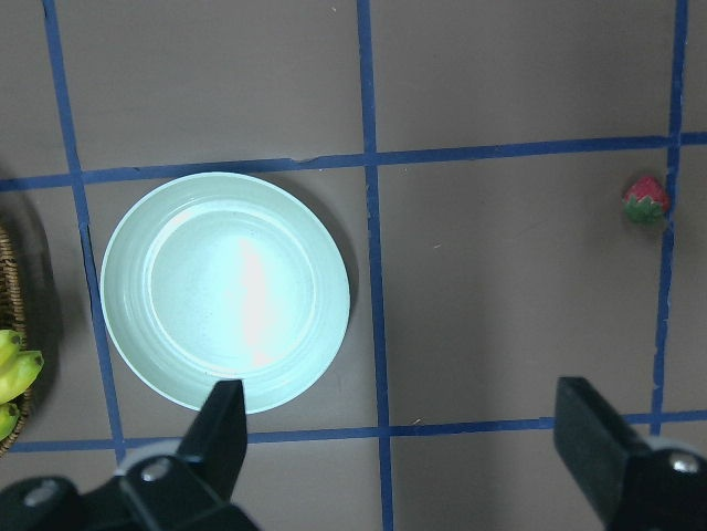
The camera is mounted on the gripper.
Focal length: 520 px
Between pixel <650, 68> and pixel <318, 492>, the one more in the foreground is pixel <650, 68>.
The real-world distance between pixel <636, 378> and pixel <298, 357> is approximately 29.2 cm.
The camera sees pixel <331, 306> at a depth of 42.2 cm.
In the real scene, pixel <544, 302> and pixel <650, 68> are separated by 19.9 cm, point to point.
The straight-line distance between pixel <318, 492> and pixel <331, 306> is 18.2 cm.
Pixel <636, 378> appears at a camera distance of 44.6 cm.
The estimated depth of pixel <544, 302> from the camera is 43.4 cm.
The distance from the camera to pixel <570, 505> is 47.2 cm.
